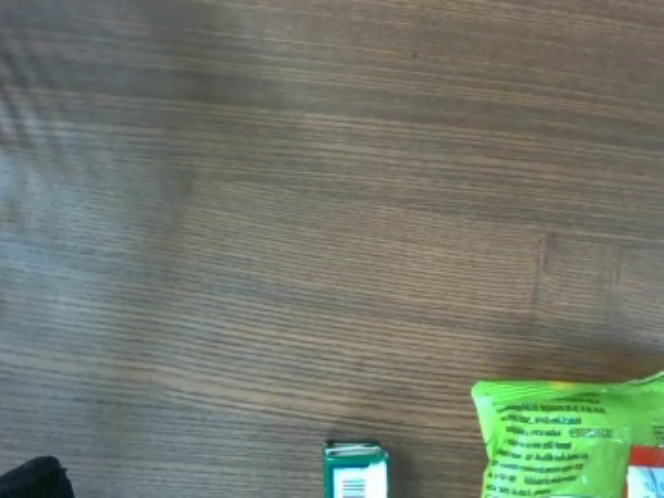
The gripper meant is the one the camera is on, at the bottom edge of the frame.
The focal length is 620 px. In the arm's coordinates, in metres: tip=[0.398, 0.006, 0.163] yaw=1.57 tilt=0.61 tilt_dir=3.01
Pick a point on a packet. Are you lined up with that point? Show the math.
Packet: pixel (561, 429)
Going straight down, the gripper lands at: (340, 407)
Gap right in the picture ≈ 0.085 m
Gap up in the picture ≈ -0.006 m
Picture right, in the arm's axes = (cos(yaw), sin(yaw)) = (cos(1.57), sin(1.57)) = (0.001, 1.000)
Picture up, in the arm's axes = (-sin(yaw), cos(yaw)) = (-1.000, 0.001)
Move = gap right × picture right + gap up × picture up = 0.085 × (0.001, 1.000) + (-0.006) × (-1.000, 0.001) = (0.006, 0.085) m
Goal = tip + move = (0.398, 0.006) + (0.006, 0.085) = (0.404, 0.091) m
Length of the move = √(0.006² + 0.085²) = 0.085 m
Lined up (within 0.02 m)? 0.085 ≥ 0.02, so no
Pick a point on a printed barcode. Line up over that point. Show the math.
Printed barcode: pixel (351, 485)
Going straight down, the gripper lands at: (340, 407)
Gap right in the picture ≈ 0.004 m
Gap up in the picture ≈ -0.027 m
Picture right, in the arm's axes = (cos(yaw), sin(yaw)) = (cos(1.57), sin(1.57)) = (0.001, 1.000)
Picture up, in the arm's axes = (-sin(yaw), cos(yaw)) = (-1.000, 0.001)
Move = gap right × picture right + gap up × picture up = 0.004 × (0.001, 1.000) + (-0.027) × (-1.000, 0.001) = (0.027, 0.004) m
Goal = tip + move = (0.398, 0.006) + (0.027, 0.004) = (0.425, 0.010) m
Length of the move = √(0.027² + 0.004²) = 0.027 m
Lined up before the move (within 0.02 m)? 0.027 ≥ 0.02, so no
